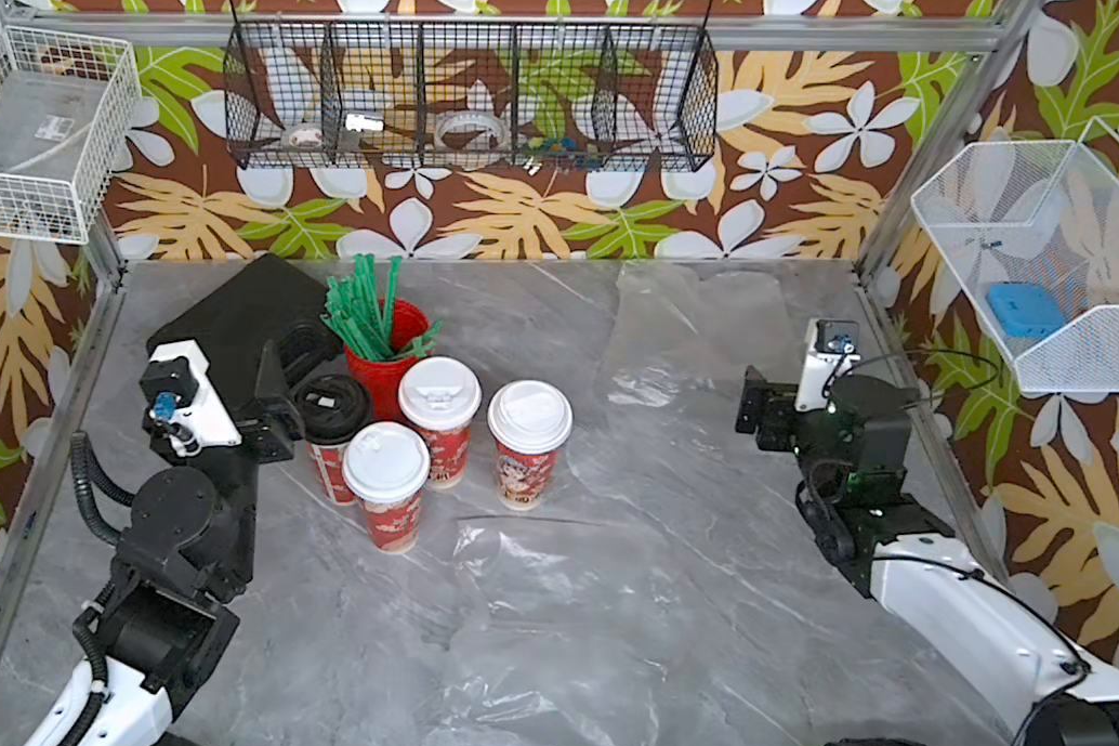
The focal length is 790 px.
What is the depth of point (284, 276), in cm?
114.3
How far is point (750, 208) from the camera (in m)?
1.19
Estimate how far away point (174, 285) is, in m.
1.21
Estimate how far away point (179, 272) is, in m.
1.23
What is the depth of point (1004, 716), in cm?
49.1
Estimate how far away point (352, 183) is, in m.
1.16
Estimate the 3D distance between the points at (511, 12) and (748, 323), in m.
0.53
